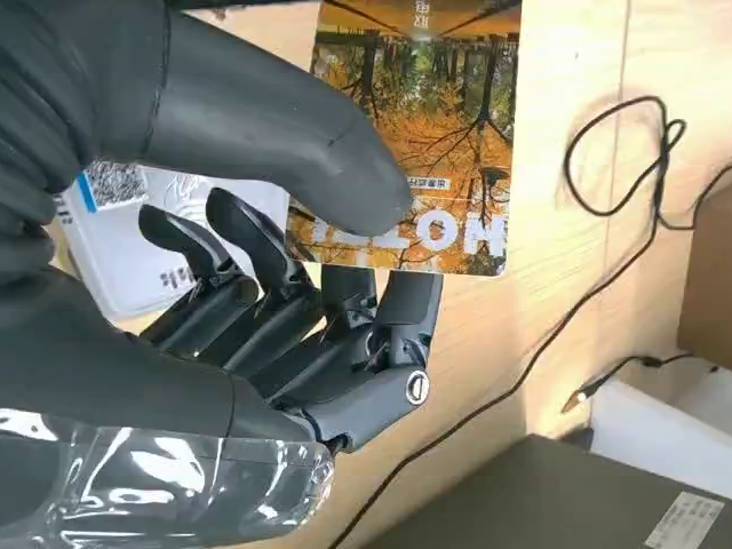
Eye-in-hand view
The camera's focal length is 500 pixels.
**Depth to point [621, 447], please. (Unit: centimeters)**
54.2 cm.

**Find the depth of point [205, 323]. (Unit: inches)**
6.0 in.

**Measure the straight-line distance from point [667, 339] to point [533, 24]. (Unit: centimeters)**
48.2 cm.

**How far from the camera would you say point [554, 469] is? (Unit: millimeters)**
431 mm.

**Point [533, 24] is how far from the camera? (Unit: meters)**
0.343 m.

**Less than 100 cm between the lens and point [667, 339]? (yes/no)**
Yes.

